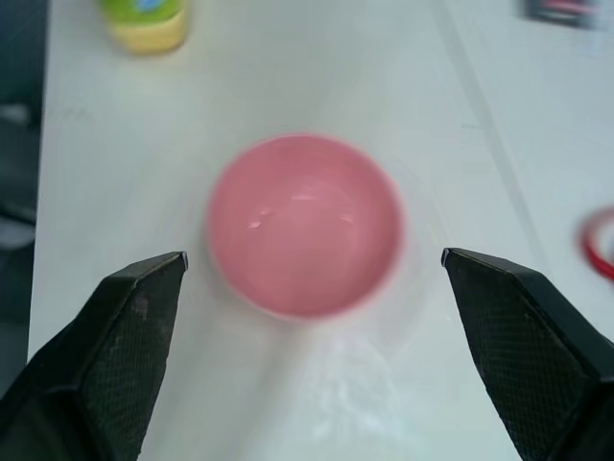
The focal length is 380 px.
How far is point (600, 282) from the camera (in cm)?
30.2
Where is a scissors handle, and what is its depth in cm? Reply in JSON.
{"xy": [597, 242], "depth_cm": 31.5}
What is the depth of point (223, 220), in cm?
26.0
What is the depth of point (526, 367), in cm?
6.9
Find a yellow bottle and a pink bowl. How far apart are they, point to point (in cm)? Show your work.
Yellow bottle: at (147, 21), depth ≈ 30.3 cm
Pink bowl: at (302, 224), depth ≈ 28.4 cm
Difference across the image ≈ 20.7 cm
Depth difference = 30.3 - 28.4 = 1.9 cm
Distance = sqrt(difference across the image^2 + depth difference^2) = sqrt(20.7^2 + 1.9^2) = 20.8 cm
